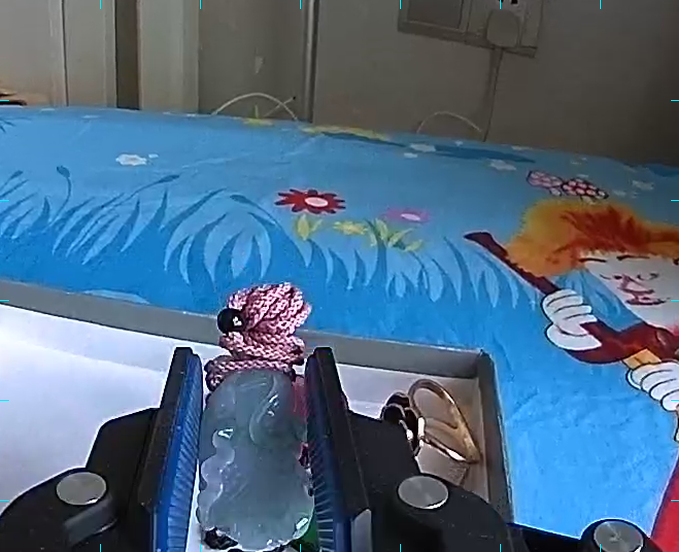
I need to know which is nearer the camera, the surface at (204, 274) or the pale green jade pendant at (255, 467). The pale green jade pendant at (255, 467).
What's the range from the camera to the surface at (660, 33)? 0.660 meters.
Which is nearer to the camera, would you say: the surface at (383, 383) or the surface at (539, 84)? The surface at (383, 383).
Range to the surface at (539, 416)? 0.250 meters.
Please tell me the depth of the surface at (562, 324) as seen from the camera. 0.302 meters.
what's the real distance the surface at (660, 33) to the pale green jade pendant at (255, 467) 0.754 meters.
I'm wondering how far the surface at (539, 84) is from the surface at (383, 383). 0.611 meters.
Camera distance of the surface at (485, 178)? 0.433 meters.
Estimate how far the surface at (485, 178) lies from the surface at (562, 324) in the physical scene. 0.160 meters.
